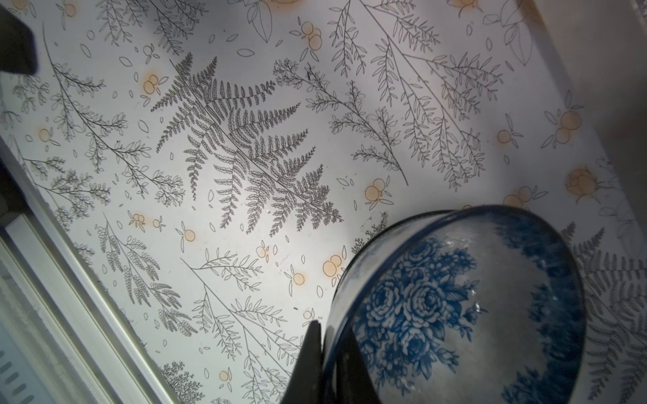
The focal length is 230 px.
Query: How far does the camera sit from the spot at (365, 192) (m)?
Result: 0.161 meters.
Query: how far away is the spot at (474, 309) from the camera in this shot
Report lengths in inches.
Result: 5.0 inches.
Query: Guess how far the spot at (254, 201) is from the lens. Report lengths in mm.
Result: 167 millimeters.
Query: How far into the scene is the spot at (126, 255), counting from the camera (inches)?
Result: 7.0 inches.
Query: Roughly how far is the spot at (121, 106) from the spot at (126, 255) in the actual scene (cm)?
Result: 10.6 centimeters.
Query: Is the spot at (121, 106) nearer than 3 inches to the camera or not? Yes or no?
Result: No.
